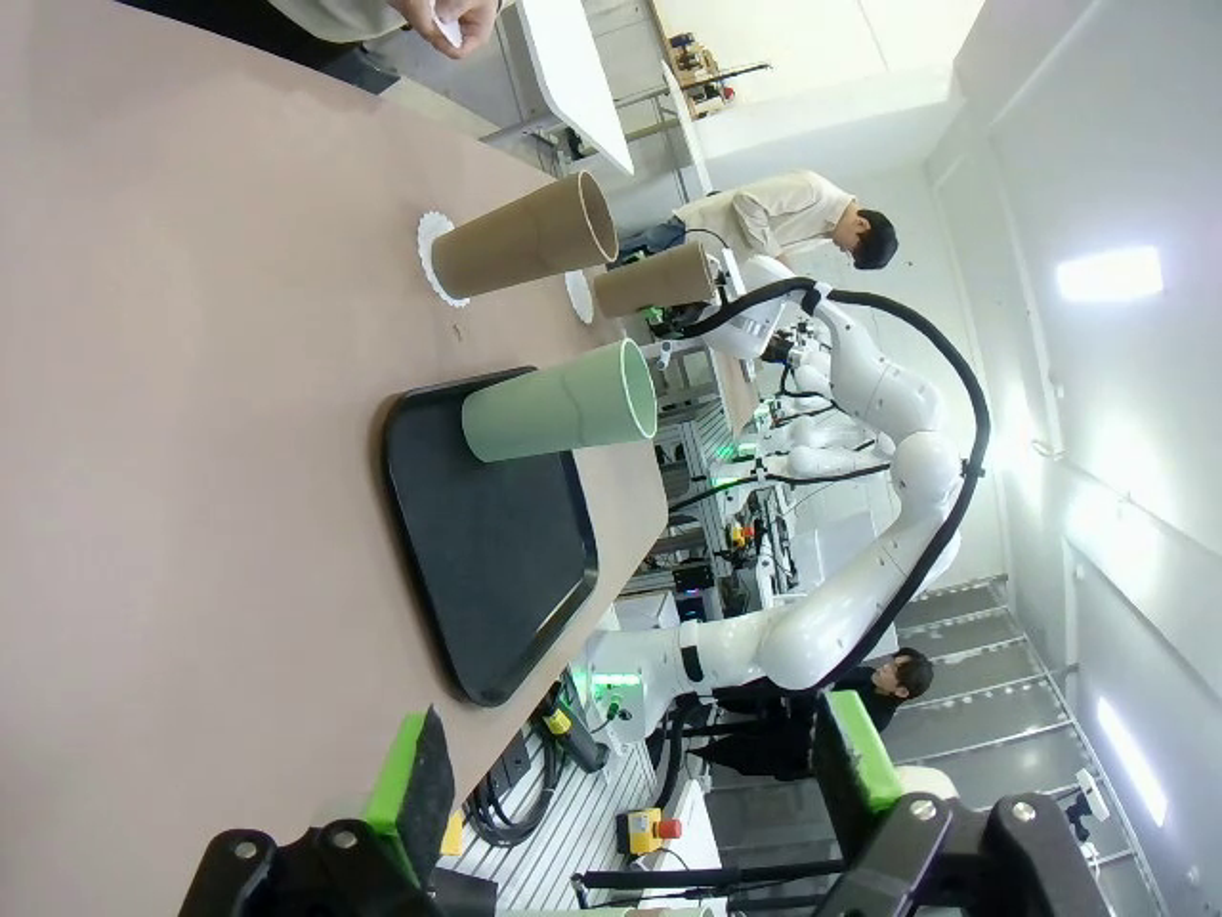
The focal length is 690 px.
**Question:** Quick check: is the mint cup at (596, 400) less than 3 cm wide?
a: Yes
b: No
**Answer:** b

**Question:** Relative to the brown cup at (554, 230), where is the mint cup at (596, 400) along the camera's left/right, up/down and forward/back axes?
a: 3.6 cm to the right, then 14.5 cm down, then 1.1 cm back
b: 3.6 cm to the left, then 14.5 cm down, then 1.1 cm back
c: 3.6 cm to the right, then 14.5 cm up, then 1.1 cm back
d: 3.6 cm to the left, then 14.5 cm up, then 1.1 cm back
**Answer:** a

